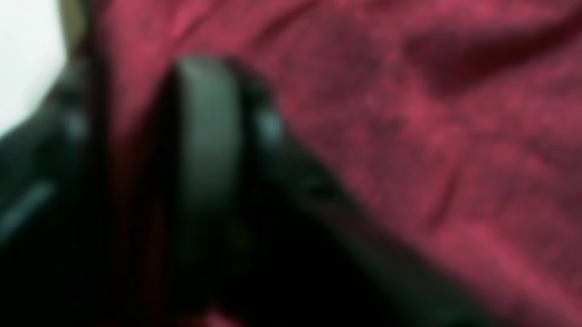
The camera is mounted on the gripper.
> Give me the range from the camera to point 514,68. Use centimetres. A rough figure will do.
15 centimetres
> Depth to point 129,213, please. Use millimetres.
110 millimetres
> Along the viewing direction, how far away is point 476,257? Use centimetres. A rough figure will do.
14 centimetres
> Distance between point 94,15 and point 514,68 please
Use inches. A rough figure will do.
4 inches
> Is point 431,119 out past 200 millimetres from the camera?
No
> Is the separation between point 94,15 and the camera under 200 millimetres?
Yes
